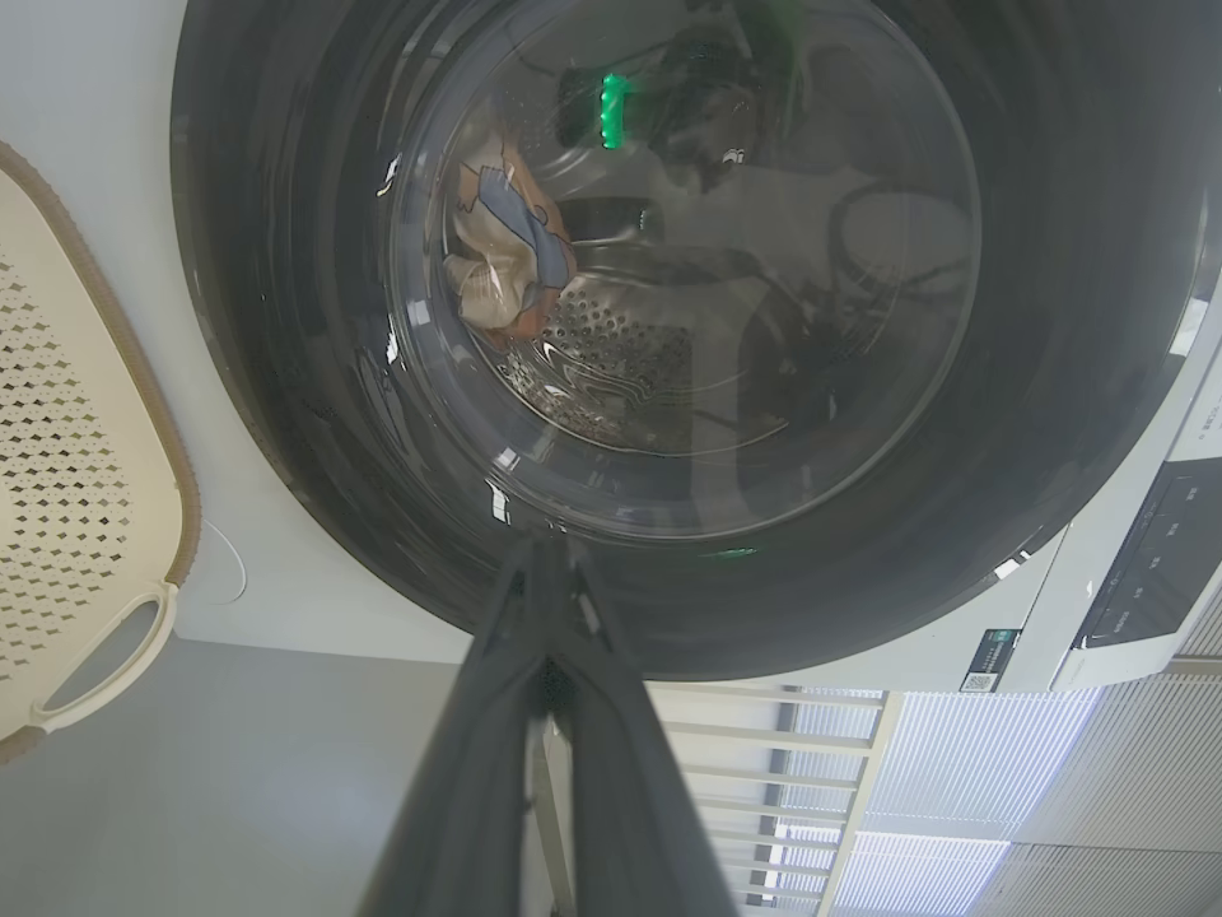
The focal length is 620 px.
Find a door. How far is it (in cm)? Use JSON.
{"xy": [1086, 383], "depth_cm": 25.1}
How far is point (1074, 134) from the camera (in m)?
0.231
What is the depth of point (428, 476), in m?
0.358
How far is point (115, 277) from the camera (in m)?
0.344
